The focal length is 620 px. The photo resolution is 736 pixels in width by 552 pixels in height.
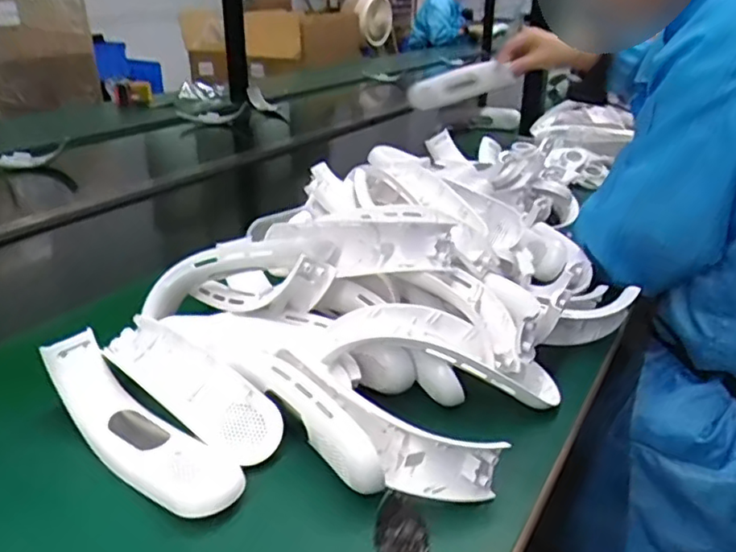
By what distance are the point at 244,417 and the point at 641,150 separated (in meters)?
0.463

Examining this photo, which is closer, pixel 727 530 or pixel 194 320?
pixel 194 320

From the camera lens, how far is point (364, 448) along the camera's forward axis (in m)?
0.412

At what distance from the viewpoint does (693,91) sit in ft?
1.846

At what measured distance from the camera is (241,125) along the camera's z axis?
1814 millimetres

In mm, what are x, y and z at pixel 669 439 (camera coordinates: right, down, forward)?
(351, 191, 718)

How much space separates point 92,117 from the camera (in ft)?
6.572

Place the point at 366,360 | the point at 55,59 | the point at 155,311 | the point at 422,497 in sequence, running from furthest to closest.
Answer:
the point at 55,59 > the point at 155,311 > the point at 366,360 > the point at 422,497

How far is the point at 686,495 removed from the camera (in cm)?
73.3

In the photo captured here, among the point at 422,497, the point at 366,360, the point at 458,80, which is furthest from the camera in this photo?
the point at 458,80

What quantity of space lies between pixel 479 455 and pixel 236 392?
18.9 cm

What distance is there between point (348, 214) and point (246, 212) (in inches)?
57.77

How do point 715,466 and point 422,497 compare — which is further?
point 715,466

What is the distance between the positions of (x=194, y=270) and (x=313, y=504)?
0.847 feet

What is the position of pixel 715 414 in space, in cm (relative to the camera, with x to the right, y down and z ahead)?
(39.4, 15.7, 69.8)

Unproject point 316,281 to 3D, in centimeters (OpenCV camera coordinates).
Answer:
(-4.5, 0.5, 53.9)

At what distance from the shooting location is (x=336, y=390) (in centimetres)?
44.1

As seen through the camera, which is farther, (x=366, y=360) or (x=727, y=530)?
(x=727, y=530)

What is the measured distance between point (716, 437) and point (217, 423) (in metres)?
0.551

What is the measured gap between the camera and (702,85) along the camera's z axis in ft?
1.818

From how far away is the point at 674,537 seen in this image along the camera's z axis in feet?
2.459

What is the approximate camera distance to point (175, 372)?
0.491m

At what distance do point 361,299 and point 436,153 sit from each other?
48.2cm
